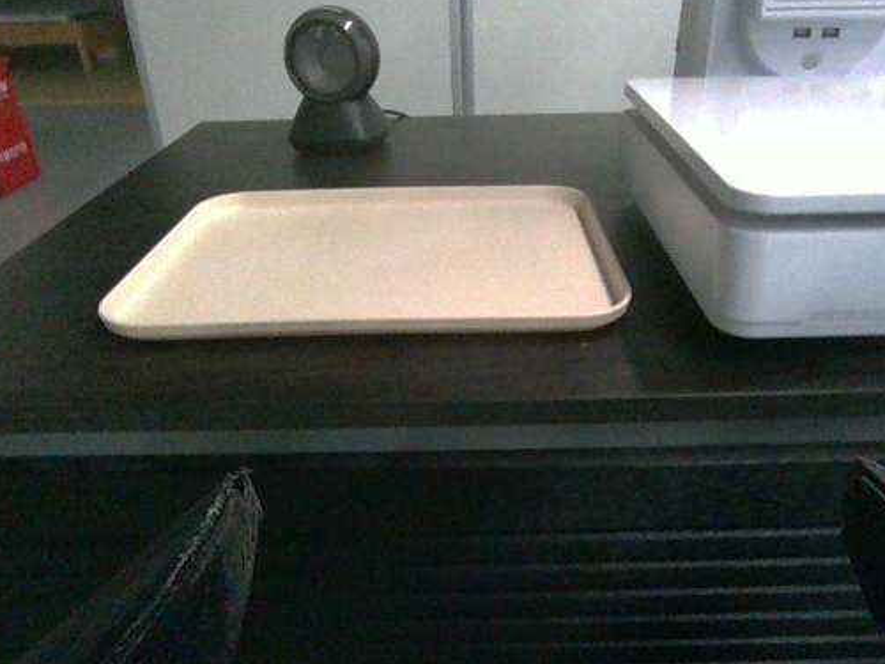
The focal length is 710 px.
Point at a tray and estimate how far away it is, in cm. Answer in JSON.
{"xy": [363, 261], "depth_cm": 48.3}
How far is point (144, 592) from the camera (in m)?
0.076
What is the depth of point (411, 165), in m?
0.675
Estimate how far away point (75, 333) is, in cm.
40.5
